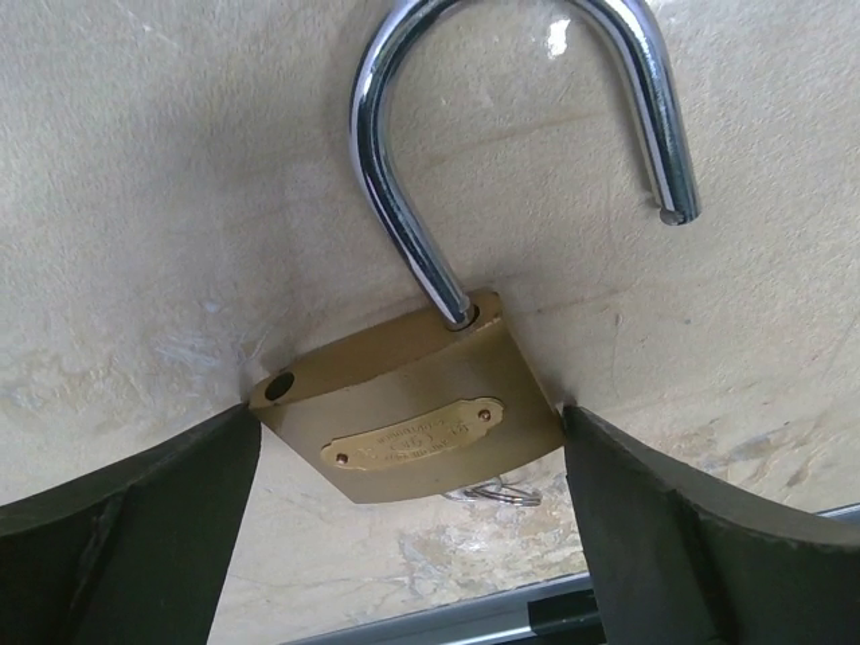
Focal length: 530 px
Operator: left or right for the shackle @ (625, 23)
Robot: right
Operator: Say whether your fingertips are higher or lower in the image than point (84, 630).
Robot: higher
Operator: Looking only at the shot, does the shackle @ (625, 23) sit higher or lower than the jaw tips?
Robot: higher
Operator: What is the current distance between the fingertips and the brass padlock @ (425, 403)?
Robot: 0.03 m
